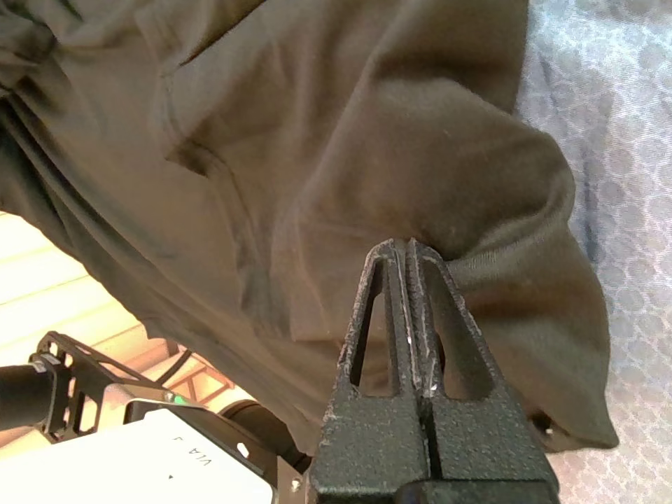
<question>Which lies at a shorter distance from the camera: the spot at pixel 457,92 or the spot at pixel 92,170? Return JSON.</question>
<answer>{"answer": "spot at pixel 457,92"}</answer>
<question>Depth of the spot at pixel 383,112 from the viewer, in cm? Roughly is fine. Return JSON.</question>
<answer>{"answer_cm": 12}</answer>
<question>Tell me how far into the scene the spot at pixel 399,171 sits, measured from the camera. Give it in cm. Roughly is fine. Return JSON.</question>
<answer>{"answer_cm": 12}</answer>
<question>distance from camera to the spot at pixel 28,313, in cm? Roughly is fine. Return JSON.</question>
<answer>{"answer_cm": 121}</answer>
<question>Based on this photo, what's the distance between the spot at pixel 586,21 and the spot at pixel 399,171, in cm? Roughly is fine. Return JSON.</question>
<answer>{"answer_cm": 7}</answer>
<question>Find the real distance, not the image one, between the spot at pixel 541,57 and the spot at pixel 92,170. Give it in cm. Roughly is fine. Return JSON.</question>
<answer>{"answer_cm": 26}</answer>
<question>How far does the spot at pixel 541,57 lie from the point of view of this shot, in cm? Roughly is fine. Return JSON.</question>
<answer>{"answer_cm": 14}</answer>
